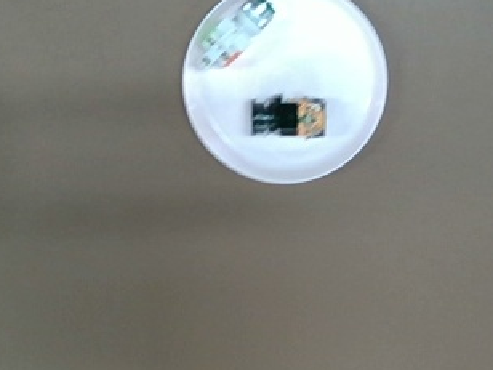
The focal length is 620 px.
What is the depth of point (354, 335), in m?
0.64
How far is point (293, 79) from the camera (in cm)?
57.4
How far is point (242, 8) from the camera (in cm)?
53.7
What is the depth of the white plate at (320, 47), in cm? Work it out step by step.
Actual size ≈ 18.5 cm
Opposite edges: (183, 81), (386, 81)
Size in pixels = 386 − 183 = 203 px
Distance = focal length × actual size / size in pixels = 620 × 18.5 / 203 = 56.5 cm
